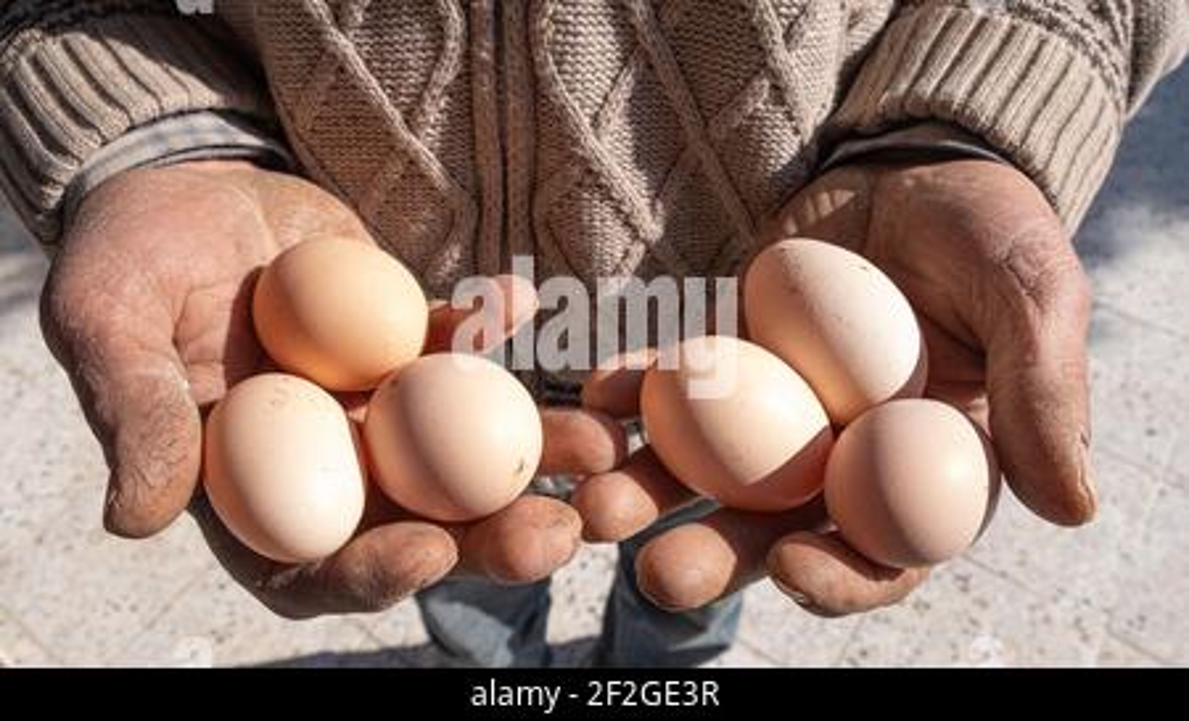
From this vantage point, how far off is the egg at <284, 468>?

46.6 cm.

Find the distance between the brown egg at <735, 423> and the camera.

47.7 cm.

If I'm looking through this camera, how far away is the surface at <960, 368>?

51.0 cm.

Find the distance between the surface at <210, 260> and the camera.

49.9 cm.

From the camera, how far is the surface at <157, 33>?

51.2 cm.

